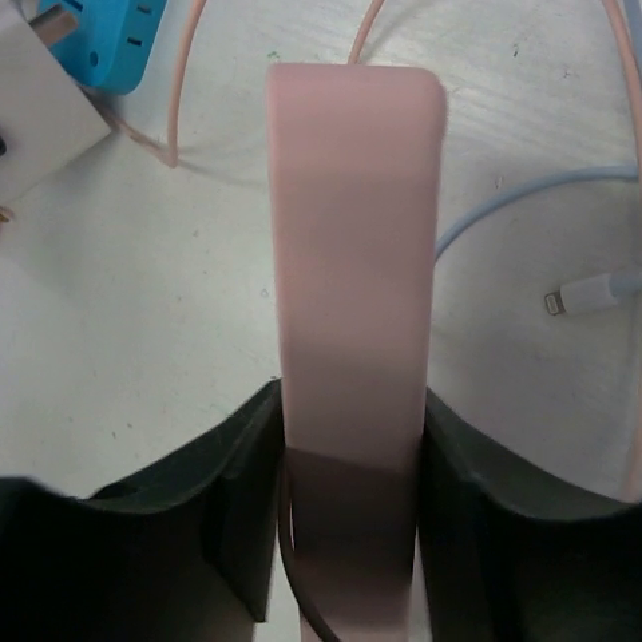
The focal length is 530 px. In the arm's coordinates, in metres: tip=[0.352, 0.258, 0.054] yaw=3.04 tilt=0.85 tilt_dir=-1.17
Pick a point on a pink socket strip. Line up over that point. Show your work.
Pink socket strip: at (353, 201)
Where the gripper would land: (404, 363)
Error right in the image ≈ 0.027 m, ignoring height (the point only appears left of the landing spot because of the viewpoint)
Error up in the image ≈ 0.048 m
Image right, in the arm's axes = (cos(yaw), sin(yaw)) = (cos(3.04), sin(3.04)) = (-0.995, 0.101)
Image up, in the arm's axes = (-sin(yaw), cos(yaw)) = (-0.101, -0.995)
Move = error right × image right + error up × image up = 0.027 × (-0.995, 0.101) + 0.048 × (-0.101, -0.995) = (-0.032, -0.045) m
Target = tip + move = (0.352, 0.258) + (-0.032, -0.045) = (0.320, 0.213) m
Distance to move = √((-0.032)² + (-0.045)²) = 0.055 m
Lined up before moving (within 0.02 m)? 0.055 ≥ 0.02, so no
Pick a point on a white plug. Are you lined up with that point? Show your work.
White plug: at (6, 100)
Where the gripper would land: (404, 363)
Error right in the image ≈ -0.138 m
Error up in the image ≈ 0.094 m
Image right, in the arm's axes = (cos(yaw), sin(yaw)) = (cos(3.04), sin(3.04)) = (-0.995, 0.101)
Image up, in the arm's axes = (-sin(yaw), cos(yaw)) = (-0.101, -0.995)
Move = error right × image right + error up × image up = -0.138 × (-0.995, 0.101) + 0.094 × (-0.101, -0.995) = (0.128, -0.107) m
Target = tip + move = (0.352, 0.258) + (0.128, -0.107) = (0.480, 0.151) m
Distance to move = √(0.128² + (-0.107)²) = 0.167 m
Lined up (within 0.02 m)? 0.167 ≥ 0.02, so no
